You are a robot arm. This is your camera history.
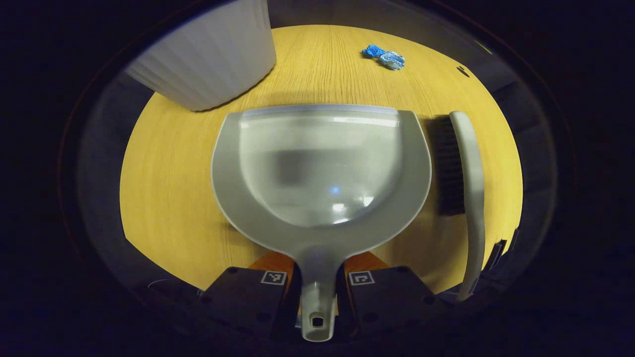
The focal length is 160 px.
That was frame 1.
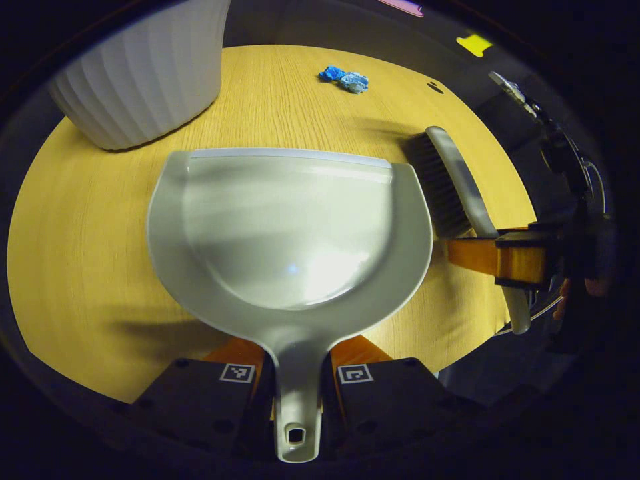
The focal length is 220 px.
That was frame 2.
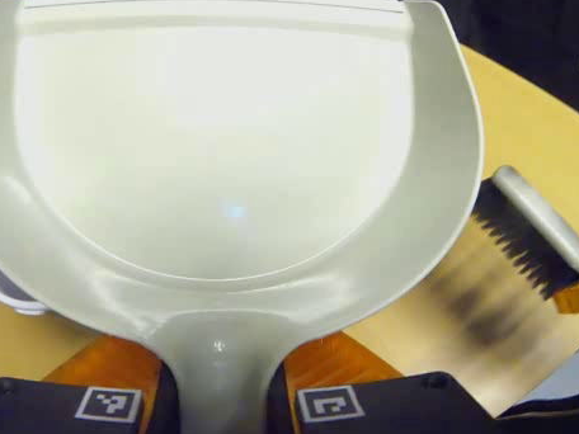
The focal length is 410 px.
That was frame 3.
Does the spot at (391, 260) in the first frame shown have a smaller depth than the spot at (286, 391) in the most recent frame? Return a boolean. false
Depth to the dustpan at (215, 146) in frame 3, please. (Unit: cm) about 13.5 cm
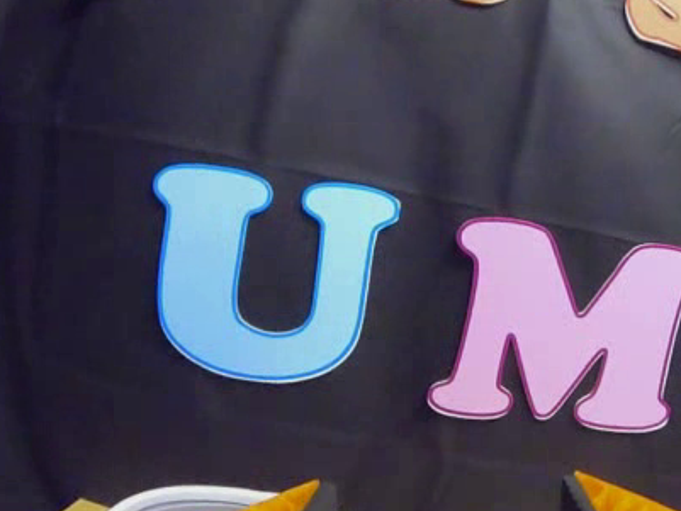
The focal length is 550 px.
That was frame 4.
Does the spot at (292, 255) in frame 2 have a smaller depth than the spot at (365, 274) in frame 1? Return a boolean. false
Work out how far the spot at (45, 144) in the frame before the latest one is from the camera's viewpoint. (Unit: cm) about 12.1 cm
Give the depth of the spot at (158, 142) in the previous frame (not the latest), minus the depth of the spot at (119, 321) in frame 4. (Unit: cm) -42.2 cm
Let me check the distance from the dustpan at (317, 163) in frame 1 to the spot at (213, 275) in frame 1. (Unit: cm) about 21.3 cm
